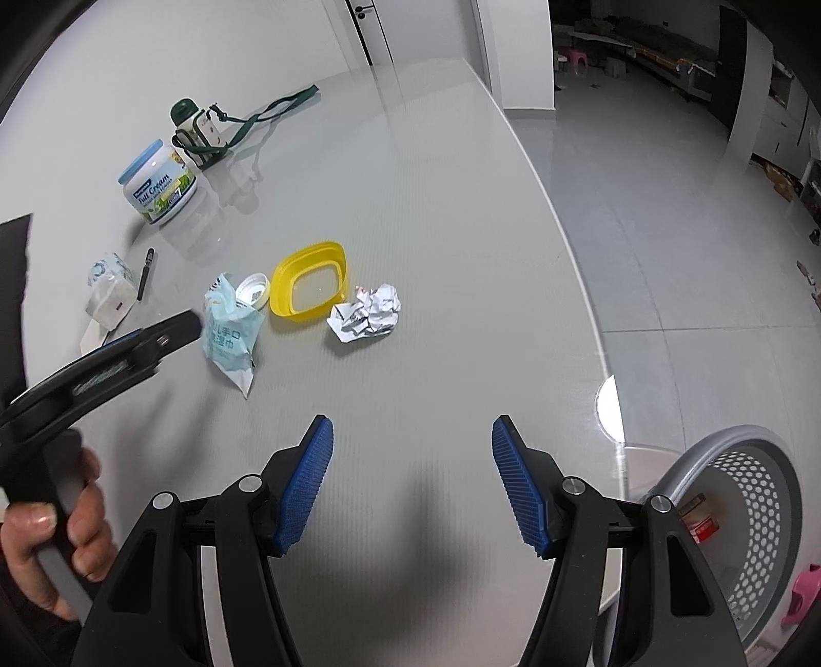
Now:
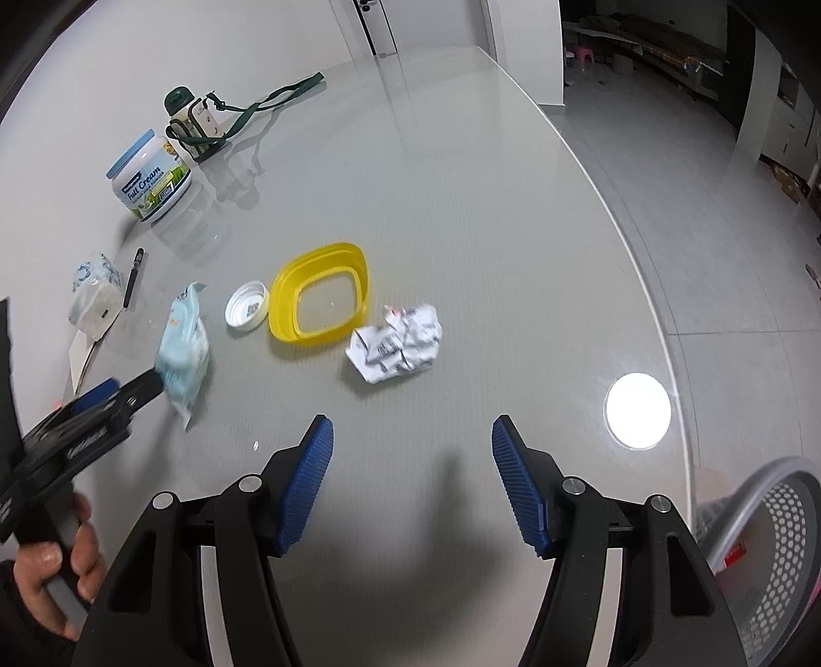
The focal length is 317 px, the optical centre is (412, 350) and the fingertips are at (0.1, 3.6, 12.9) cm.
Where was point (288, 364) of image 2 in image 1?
[284, 336]
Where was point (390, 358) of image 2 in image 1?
[359, 324]
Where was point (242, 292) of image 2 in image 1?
[248, 282]
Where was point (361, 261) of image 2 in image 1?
[342, 255]
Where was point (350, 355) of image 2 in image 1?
[330, 323]
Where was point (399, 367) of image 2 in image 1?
[366, 331]
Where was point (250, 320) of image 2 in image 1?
[254, 304]
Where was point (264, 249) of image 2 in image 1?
[264, 247]
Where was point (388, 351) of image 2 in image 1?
[358, 319]
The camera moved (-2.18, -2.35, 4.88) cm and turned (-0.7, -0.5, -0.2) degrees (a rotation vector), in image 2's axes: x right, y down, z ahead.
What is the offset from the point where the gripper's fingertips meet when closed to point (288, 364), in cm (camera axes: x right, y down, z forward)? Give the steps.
In image 1: (284, 336)
Lens distortion: small
Without the rotation = (284, 336) rotated by (0.7, 0.5, 0.2) degrees = (287, 332)
Parallax in y = 332 - 364 = -32 px
Pixels from centre = 332 - 350 = -18 px
Depth = (focal length * move down - pixels from centre * move ahead) / parallax = (317 * (-2.35) - (-18) * 4.88) / (-32) = (-744.95 - (-87.84)) / (-32) = -657.11 / (-32) = 20.5 cm
Right of the camera ≈ -8.5 cm
Down from the camera ≈ 1.0 cm
From the fingertips = (right, down, depth) - fingertips = (-8.5, 1.0, 20.5) - (0.1, 3.6, 12.9) = (-8.6, -2.6, 7.6) cm
If I closed now, would that point be between the fingertips? no
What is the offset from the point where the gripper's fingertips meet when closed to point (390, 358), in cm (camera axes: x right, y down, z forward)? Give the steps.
In image 1: (359, 324)
Lens distortion: small
Without the rotation = (359, 324) rotated by (0.7, 0.5, 0.2) degrees = (362, 320)
Parallax in y = 320 - 358 = -38 px
Pixels from centre = 320 - 350 = -30 px
Depth = (focal length * move down - pixels from centre * move ahead) / parallax = (317 * (-2.35) - (-30) * 4.88) / (-38) = (-744.95 - (-146.4)) / (-38) = -598.55 / (-38) = 15.8 cm
Right of the camera = (x - centre x) * depth / focal length = (390 - 412) * 15.8 / 317 = -1.1 cm
Down from the camera = (y - centre y) * depth / focal length = (358 - 350) * 15.8 / 317 = 0.4 cm
From the fingertips = (right, down, depth) - fingertips = (-1.1, 0.4, 15.8) - (0.1, 3.6, 12.9) = (-1.2, -3.2, 2.9) cm
If I closed now, would that point be between the fingertips? no
